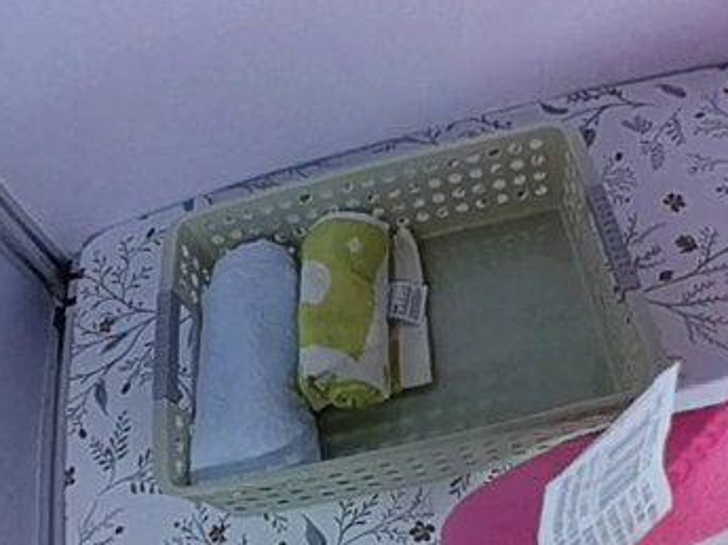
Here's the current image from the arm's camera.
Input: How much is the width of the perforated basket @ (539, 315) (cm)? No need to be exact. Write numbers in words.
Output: Thirty centimetres.
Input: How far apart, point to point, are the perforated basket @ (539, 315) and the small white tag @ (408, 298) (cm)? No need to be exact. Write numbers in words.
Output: Nine centimetres.
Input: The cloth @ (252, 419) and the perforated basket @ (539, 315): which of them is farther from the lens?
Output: The perforated basket.
